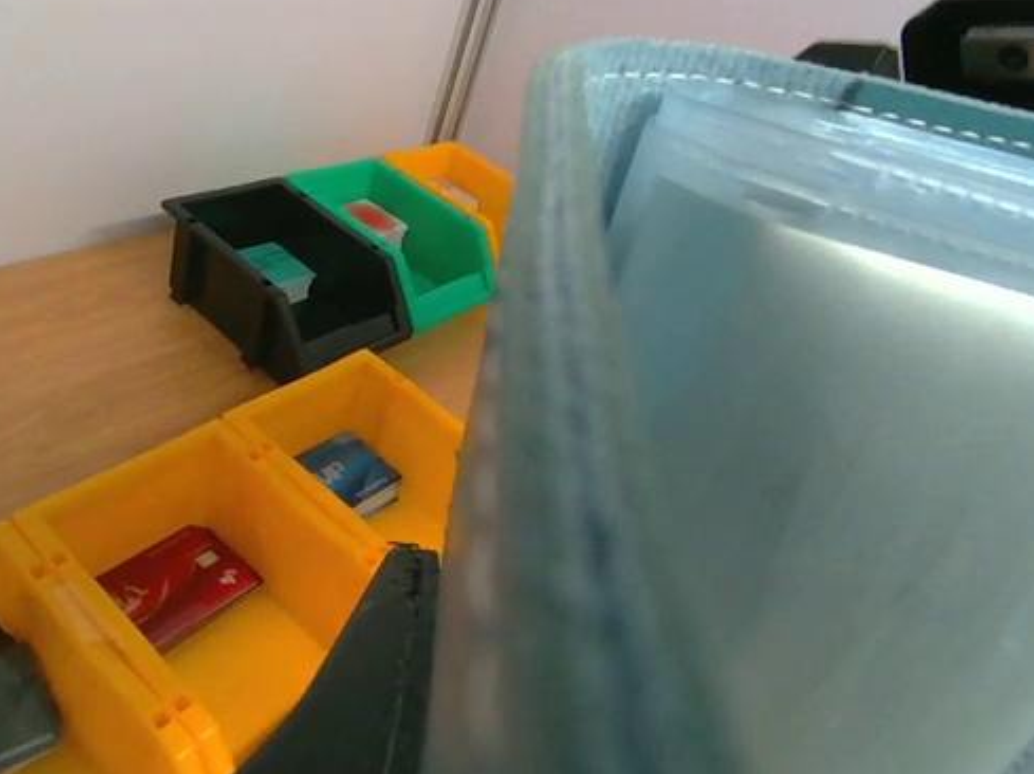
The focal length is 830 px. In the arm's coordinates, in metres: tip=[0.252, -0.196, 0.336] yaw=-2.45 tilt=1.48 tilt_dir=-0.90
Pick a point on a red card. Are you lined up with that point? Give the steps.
Red card: pixel (187, 578)
Where the gripper would land if lowered straight down: below the image
Error right in the image ≈ -0.067 m
Error up in the image ≈ 0.236 m
Image right, in the arm's axes = (cos(yaw), sin(yaw)) = (cos(-2.45), sin(-2.45)) = (-0.770, -0.638)
Image up, in the arm's axes = (-sin(yaw), cos(yaw)) = (0.638, -0.770)
Move = error right × image right + error up × image up = -0.067 × (-0.770, -0.638) + 0.236 × (0.638, -0.770) = (0.202, -0.139) m
Goal = tip + move = (0.252, -0.196) + (0.202, -0.139) = (0.454, -0.335) m
Distance to move = √(0.202² + (-0.139)²) = 0.245 m
Lined up (within 0.02 m)? 0.245 ≥ 0.02, so no
